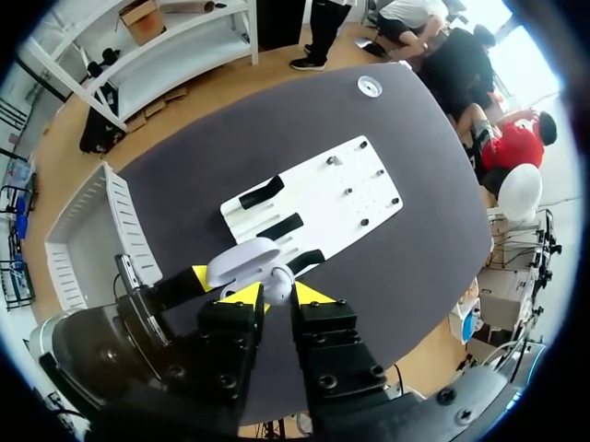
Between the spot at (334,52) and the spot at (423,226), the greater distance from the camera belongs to the spot at (334,52).
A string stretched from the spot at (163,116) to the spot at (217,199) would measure 1257 millimeters.
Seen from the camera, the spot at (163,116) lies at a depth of 1063 millimeters.
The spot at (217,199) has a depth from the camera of 308 millimeters.
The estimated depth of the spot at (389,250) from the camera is 320 millimeters.
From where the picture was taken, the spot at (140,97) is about 918 millimeters away.
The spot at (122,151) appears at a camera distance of 1016 millimeters.
